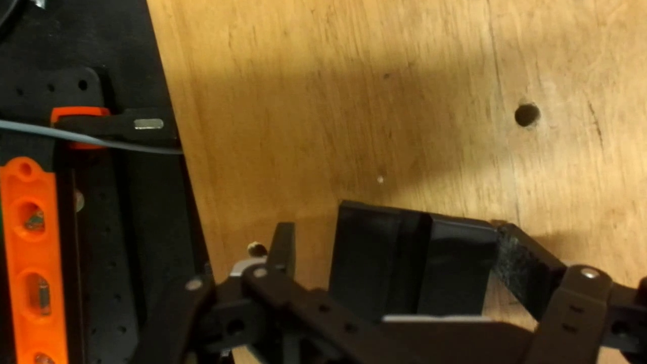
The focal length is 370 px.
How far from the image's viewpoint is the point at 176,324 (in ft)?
0.295

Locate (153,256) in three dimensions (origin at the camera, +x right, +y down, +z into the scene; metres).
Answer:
(-0.128, 0.054, 0.278)

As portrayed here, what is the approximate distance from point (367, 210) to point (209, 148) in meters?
0.078

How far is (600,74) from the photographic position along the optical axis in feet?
0.478

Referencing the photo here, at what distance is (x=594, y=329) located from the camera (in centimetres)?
8.4

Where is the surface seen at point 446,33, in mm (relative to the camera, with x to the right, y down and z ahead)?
(49, -62, 151)

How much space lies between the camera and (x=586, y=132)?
0.489 feet

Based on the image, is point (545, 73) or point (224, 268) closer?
point (545, 73)

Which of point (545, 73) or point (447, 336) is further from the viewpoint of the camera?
point (545, 73)

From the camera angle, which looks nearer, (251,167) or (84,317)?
(251,167)

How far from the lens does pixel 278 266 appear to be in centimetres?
12.3

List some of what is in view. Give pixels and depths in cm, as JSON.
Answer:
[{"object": "orange level", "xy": [33, 263], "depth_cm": 25.0}]

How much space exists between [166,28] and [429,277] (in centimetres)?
15.8

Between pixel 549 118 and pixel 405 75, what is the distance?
0.061 metres

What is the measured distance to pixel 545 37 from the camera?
14.7 centimetres

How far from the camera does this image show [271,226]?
6.80 inches

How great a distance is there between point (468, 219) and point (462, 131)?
1.47 inches

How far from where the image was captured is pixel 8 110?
269mm
